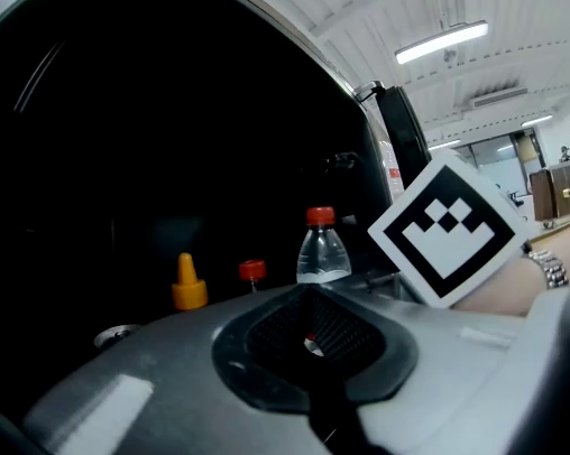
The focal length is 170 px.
farther from viewpoint the spot at pixel (389, 197) vs the spot at pixel (189, 281) = the spot at pixel (389, 197)
depth order the spot at pixel (428, 274) vs the bottle at (322, 253) - farther = the bottle at (322, 253)
closer to viewer the spot at pixel (402, 254) vs the spot at pixel (389, 203) = the spot at pixel (402, 254)
the bottle at (322, 253) → the spot at pixel (389, 197) length = 0.121 m
